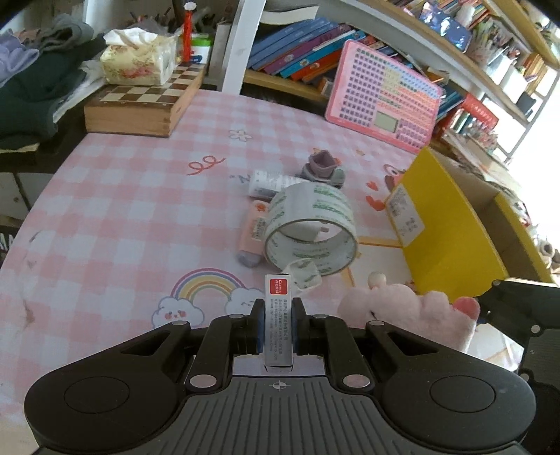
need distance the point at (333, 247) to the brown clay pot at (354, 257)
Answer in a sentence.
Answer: I don't see the brown clay pot anywhere in the frame.
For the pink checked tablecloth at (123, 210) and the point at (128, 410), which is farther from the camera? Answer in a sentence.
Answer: The pink checked tablecloth at (123, 210) is further.
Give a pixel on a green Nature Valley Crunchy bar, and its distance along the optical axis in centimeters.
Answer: I can't see the green Nature Valley Crunchy bar here.
